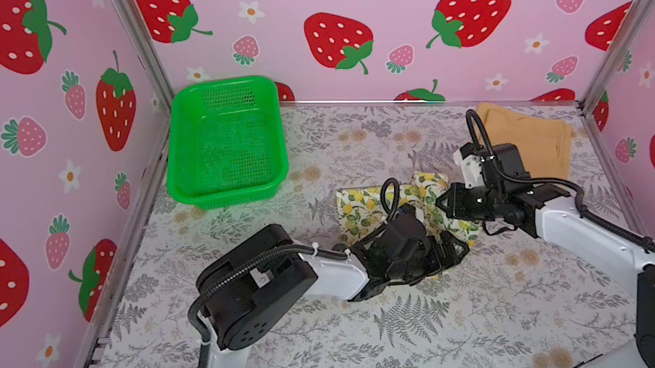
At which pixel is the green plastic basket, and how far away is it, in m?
(227, 147), 1.138 m
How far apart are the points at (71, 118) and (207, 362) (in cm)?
56.7
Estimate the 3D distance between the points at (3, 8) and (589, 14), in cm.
119.8
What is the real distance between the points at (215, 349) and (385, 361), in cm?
38.8
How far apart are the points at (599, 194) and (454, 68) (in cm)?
47.9
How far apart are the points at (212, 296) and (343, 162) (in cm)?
63.9
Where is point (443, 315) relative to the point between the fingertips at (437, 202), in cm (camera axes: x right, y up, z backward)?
0.7, -22.1, 3.5
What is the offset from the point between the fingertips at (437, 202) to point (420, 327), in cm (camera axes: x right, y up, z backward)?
-4.3, -23.9, 5.2
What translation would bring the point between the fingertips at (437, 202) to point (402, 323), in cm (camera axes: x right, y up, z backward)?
-7.7, -23.3, 4.7
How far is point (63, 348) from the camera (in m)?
0.805
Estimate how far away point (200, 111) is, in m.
1.179
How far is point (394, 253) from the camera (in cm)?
73.6
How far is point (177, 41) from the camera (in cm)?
110.8
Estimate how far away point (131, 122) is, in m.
1.073
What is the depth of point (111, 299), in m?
0.929
